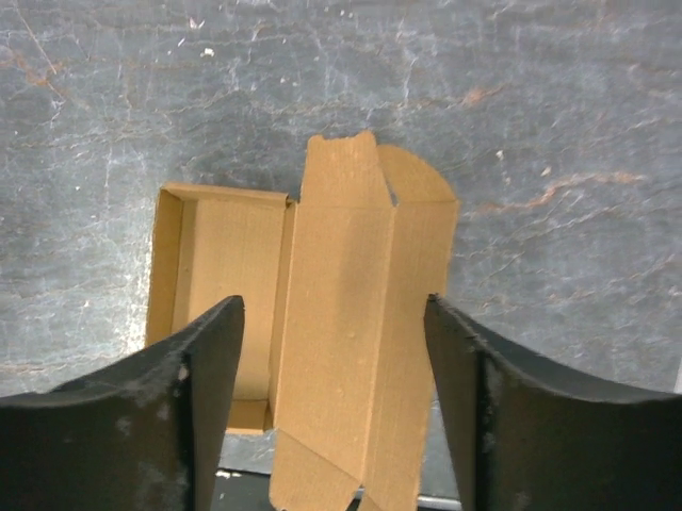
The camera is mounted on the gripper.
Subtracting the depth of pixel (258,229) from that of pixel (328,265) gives -0.067 metres.
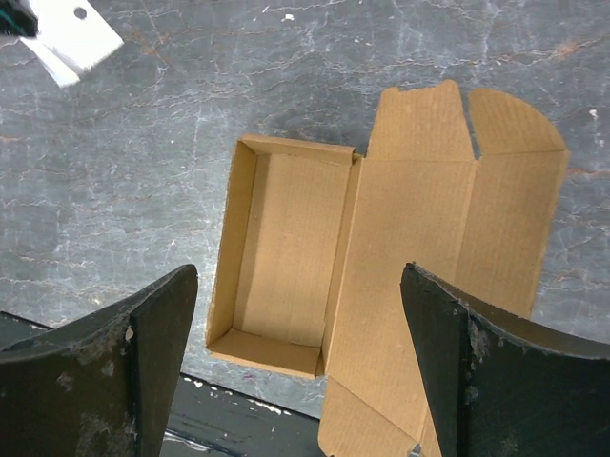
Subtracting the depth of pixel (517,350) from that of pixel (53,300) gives 0.313 metres.
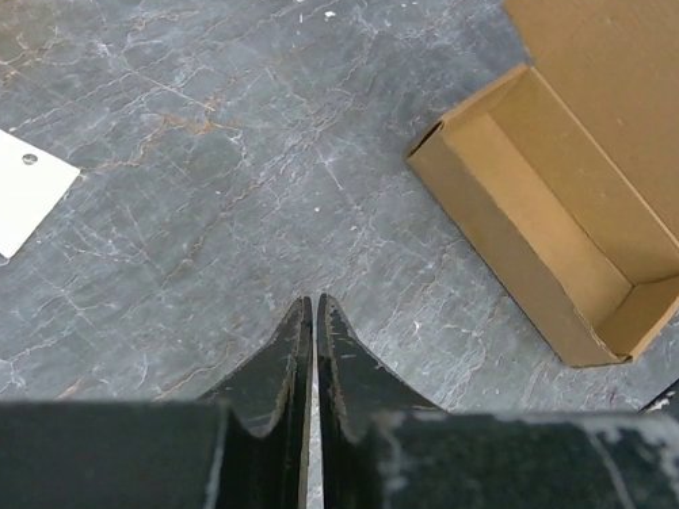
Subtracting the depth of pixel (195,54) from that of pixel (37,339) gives -0.074 metres.
